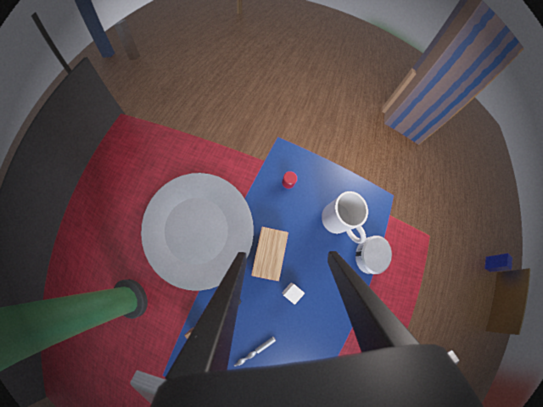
For alignment with pixel (164, 272), is a left correction of the hand required? Reply YES or NO.
=> YES
What's the depth to the block at pixel (293, 292)? Reply in plain English.
=> It's roughly 35.8 centimeters from the lens.
With respect to the gripper, is the block at pixel (270, 253) located on the left or on the right? Reply in plain English.
=> left
Distance between end-effector fingertips and the mug at pixel (349, 213)? Reply in plain English.
=> Approximately 35.0 centimeters.
